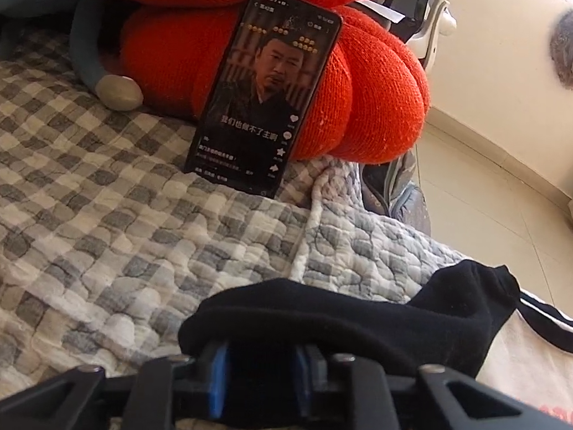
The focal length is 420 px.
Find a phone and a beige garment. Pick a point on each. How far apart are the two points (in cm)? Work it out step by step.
Phone: at (283, 37), depth ≈ 28.5 cm
Beige garment: at (566, 385), depth ≈ 26.4 cm
Offset in the image plane ≈ 36.7 cm
Depth offset = 28.5 - 26.4 = 2.1 cm
Straight-line distance = √(offset in the image plane² + depth offset²) = √(36.7² + 2.1²) = 36.8 cm
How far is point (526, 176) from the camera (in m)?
1.970
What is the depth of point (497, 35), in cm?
164.8
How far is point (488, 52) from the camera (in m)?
1.718
